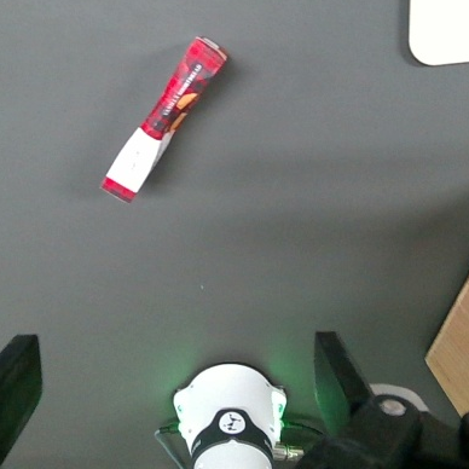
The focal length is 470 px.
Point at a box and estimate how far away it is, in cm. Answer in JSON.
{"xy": [166, 119], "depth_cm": 55.5}
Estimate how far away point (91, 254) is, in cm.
71.7
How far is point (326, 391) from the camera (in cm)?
21.1
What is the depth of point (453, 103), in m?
0.629
